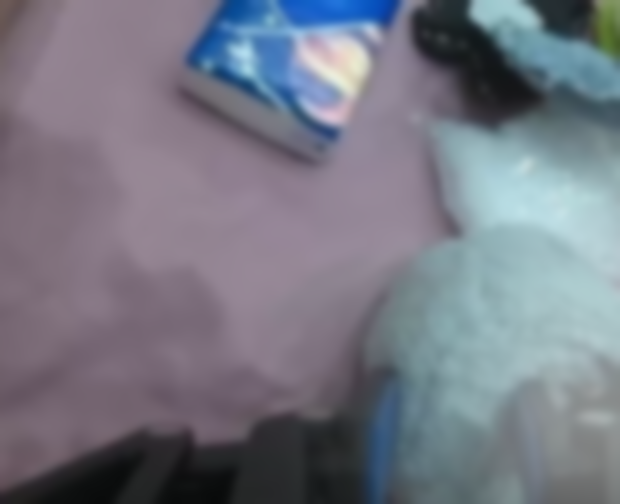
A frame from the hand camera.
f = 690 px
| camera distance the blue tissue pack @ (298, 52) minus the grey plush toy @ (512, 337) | 5.6 cm |
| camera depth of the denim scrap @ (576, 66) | 18.6 cm |
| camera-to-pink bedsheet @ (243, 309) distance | 18.3 cm |
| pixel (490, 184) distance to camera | 19.8 cm |
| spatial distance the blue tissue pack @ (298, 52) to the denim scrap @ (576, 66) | 8.2 cm |
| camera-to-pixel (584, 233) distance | 20.2 cm |
